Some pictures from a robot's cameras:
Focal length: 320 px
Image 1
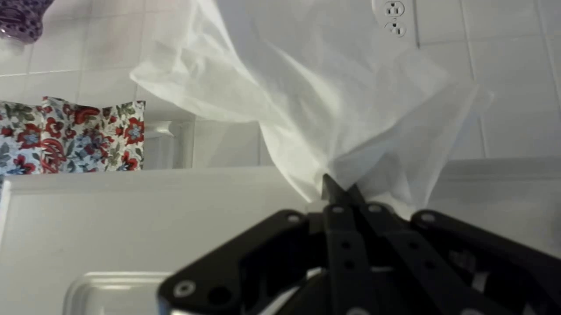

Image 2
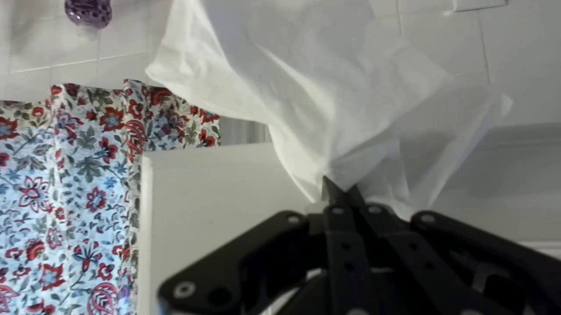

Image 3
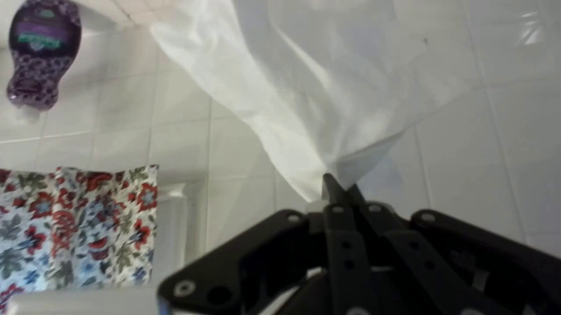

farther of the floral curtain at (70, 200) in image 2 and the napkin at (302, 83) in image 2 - the floral curtain
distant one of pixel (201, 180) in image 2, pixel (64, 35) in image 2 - pixel (64, 35) in image 2
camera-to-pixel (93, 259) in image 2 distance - 521 millimetres
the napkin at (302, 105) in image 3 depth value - 171 millimetres
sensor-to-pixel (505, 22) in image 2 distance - 474 millimetres
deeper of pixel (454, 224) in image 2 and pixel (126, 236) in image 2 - pixel (126, 236) in image 2
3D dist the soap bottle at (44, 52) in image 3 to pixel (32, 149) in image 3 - 195 millimetres
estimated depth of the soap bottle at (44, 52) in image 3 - 551 millimetres
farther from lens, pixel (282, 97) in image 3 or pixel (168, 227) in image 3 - pixel (168, 227) in image 3
